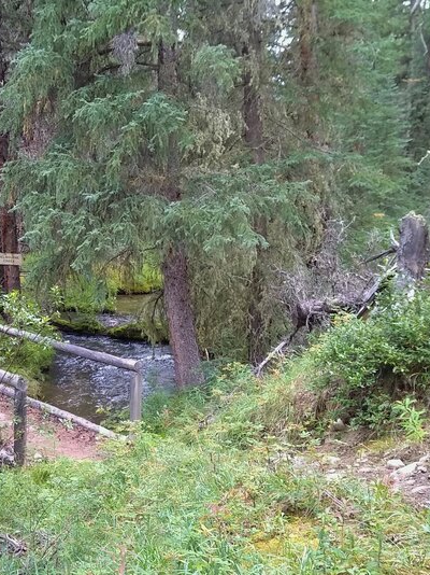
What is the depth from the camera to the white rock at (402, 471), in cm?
360.4
